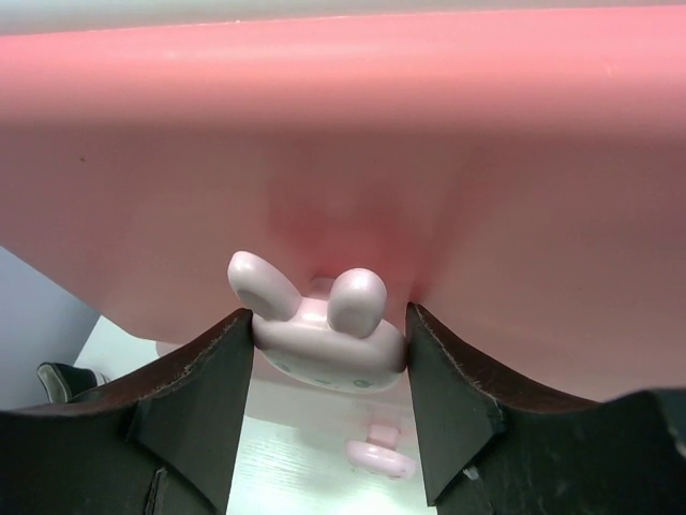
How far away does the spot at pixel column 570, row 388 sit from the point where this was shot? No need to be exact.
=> 0.16 m
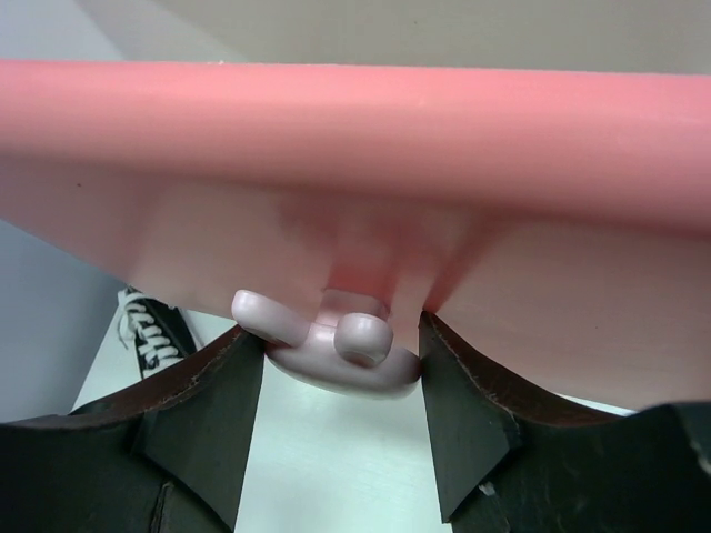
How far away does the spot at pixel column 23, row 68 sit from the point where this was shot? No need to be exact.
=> 0.10 m
